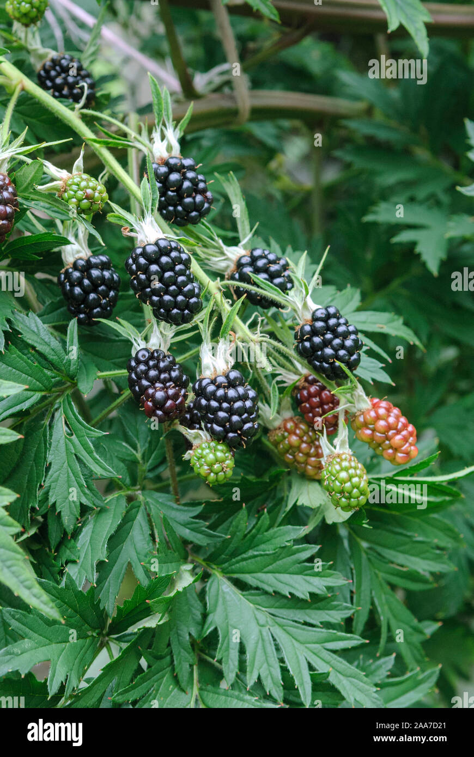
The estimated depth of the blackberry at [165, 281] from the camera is 22 cm.
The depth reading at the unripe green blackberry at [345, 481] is 23 cm.
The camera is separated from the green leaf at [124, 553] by 25 cm.
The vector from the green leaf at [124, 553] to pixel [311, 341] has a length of 8 cm.
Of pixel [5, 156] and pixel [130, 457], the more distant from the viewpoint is pixel [130, 457].
